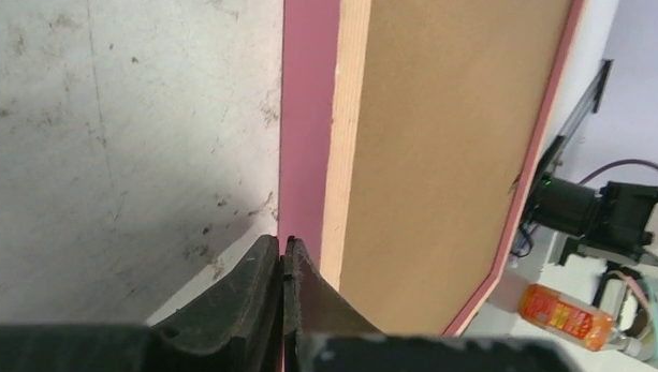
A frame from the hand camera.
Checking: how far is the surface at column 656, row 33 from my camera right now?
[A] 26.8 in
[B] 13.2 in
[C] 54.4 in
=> A
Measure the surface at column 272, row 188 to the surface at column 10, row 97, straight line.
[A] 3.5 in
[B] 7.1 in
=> A
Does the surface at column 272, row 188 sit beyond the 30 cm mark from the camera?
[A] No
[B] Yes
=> A
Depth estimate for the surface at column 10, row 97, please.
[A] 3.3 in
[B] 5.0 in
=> A
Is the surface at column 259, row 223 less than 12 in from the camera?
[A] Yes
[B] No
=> A
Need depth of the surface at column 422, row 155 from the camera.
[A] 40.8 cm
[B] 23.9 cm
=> B
